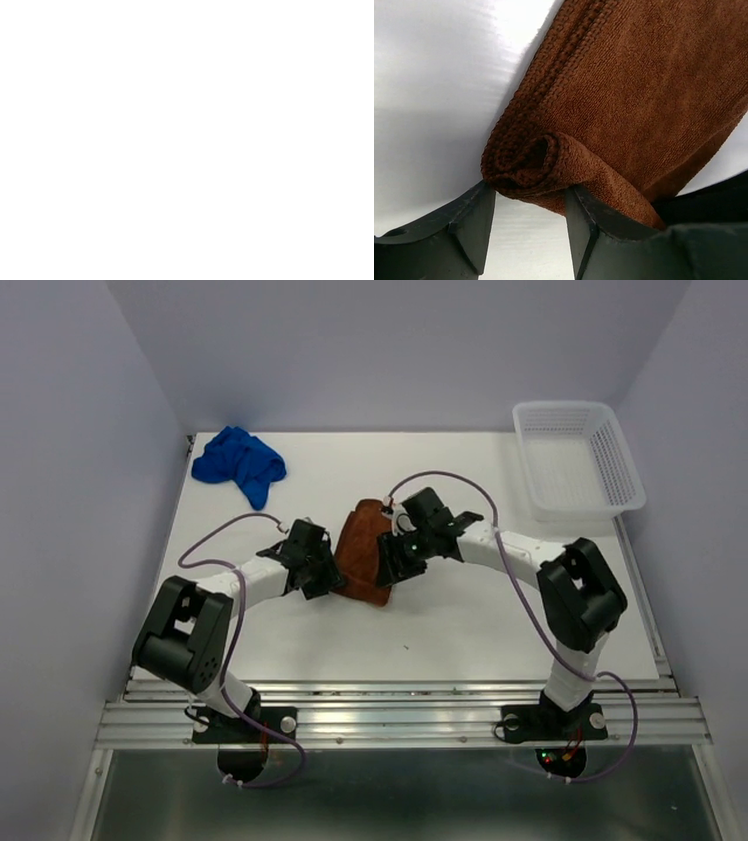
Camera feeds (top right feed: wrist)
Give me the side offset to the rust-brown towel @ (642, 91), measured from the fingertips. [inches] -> right: 2.6 inches
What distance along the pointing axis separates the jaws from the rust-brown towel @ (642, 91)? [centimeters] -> 3.9 centimeters
